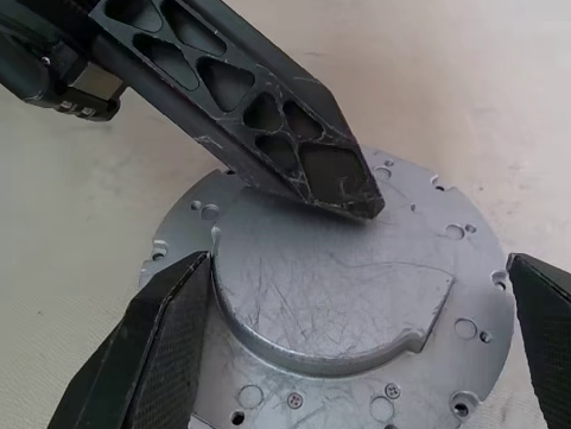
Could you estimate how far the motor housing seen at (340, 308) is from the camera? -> 9.9 cm
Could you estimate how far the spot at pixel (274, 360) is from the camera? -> 9.5 cm
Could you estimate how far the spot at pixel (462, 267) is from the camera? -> 10.6 cm
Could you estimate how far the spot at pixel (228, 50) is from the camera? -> 8.9 cm
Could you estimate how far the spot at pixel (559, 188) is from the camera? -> 16.2 cm
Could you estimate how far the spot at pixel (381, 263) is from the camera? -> 10.6 cm
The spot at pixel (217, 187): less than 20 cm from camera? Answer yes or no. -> Yes
